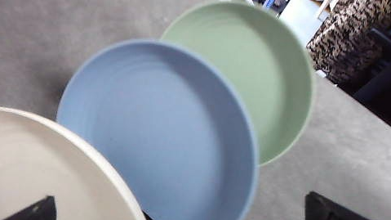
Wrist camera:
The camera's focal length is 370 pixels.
The forward offset of the yellow plate at column 28, row 172 from the gripper's fingertips along the tool axis is 4.4 in.
For the fingers to line up with the yellow plate at column 28, row 172, the hand should shift 4.1 in to the left.
